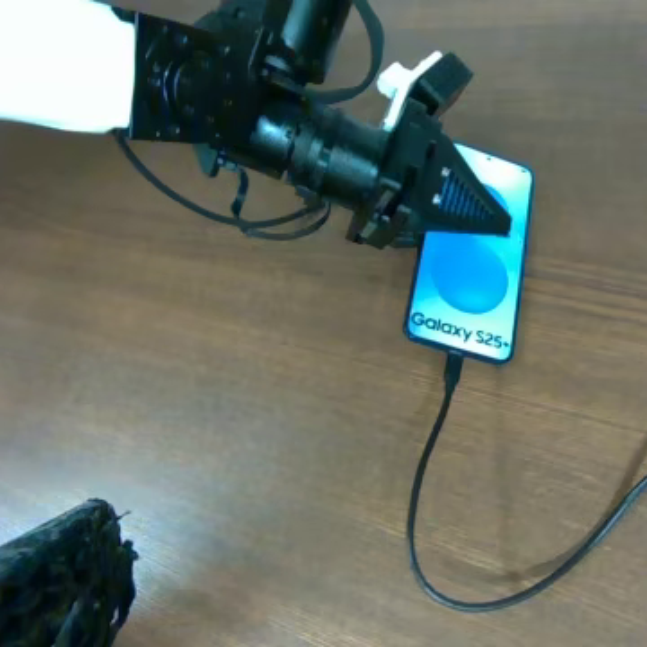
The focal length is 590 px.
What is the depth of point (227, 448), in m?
0.431
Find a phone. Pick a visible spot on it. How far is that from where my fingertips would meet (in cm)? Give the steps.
Where the fingertips would meet: pixel (403, 536), depth ≈ 9.5 cm
Phone: pixel (471, 263), depth ≈ 41.3 cm
Forward = object depth - fingertip depth = 41.3 - 9.5 = 31.8 cm
Right of the fingertips ≈ 4.8 cm
Down from the fingertips ≈ -7.6 cm
Total distance = sqrt(forward^2 + right^2 + down^2) = sqrt(31.8^2 + 4.8^2 + (-7.6)^2) = 33.0 cm
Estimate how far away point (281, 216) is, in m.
0.515
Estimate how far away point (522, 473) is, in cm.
35.8
